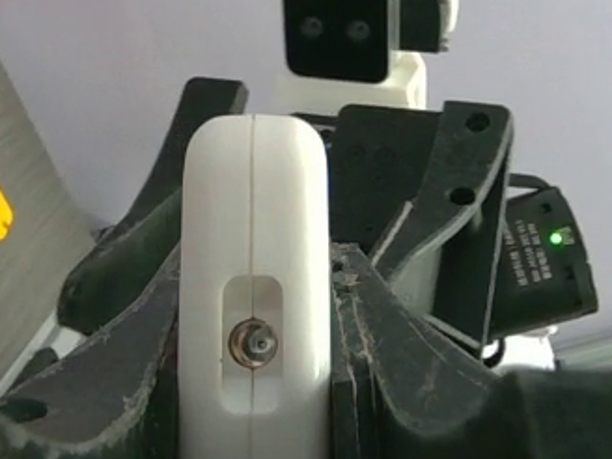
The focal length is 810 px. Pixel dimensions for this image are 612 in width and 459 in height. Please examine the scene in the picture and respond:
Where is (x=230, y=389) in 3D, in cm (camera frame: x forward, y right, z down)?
(8.7, -0.8, 1.7)

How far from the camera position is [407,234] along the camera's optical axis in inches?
8.65

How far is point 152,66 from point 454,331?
604mm

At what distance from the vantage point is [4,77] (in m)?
0.740

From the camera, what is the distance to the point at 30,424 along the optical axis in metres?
0.071

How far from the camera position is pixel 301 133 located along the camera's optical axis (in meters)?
0.093

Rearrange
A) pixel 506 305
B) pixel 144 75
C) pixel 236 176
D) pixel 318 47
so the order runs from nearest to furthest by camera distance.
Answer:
pixel 236 176
pixel 318 47
pixel 506 305
pixel 144 75

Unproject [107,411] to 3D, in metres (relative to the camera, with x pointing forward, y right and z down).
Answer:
(0.074, -0.018, 0.016)

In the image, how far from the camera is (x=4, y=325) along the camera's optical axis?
2.114 feet

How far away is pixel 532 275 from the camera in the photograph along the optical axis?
12.75 inches

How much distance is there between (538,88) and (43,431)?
0.747 meters

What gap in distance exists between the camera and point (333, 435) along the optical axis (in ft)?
0.295

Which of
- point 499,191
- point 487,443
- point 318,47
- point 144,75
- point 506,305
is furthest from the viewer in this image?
point 144,75

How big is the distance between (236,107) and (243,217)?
195 mm

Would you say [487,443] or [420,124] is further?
[420,124]

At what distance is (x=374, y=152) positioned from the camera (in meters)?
0.275

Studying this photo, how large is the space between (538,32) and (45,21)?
47.2 cm

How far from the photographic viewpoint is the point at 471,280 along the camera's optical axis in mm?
250

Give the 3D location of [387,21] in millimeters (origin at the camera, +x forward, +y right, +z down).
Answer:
(287, 29, -76)

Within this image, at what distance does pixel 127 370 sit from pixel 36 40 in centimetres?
76.0

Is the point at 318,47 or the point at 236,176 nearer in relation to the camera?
the point at 236,176

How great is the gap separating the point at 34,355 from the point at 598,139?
548 mm

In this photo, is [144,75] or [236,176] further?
[144,75]
